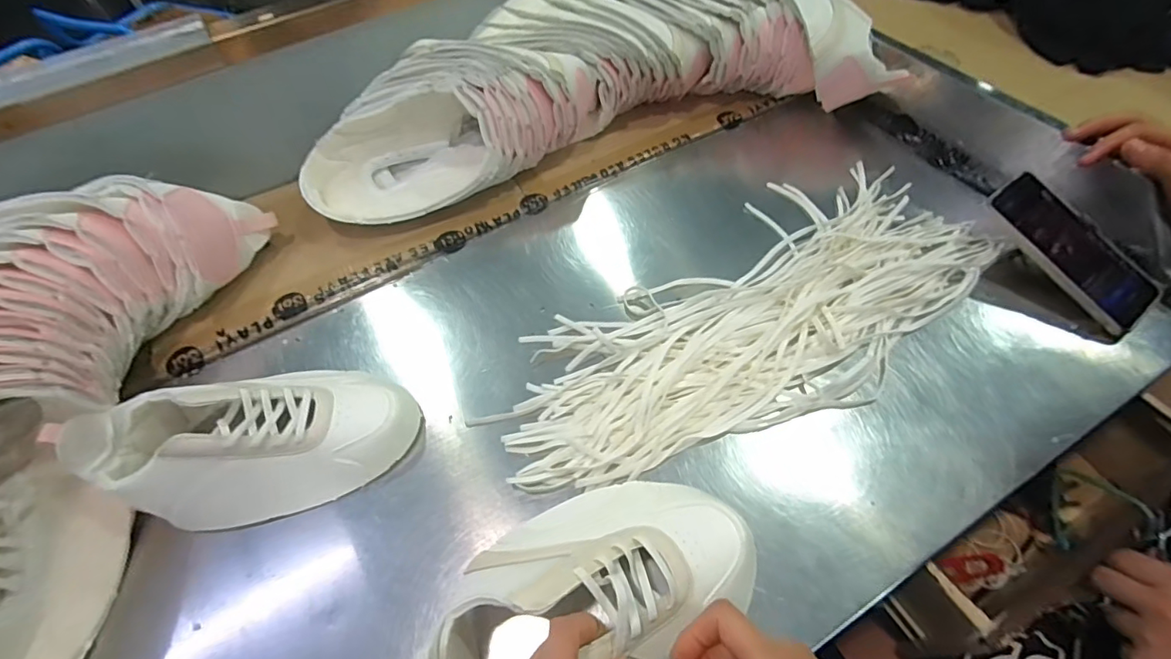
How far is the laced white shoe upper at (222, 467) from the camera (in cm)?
43.1
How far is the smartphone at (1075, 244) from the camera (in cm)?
48.4
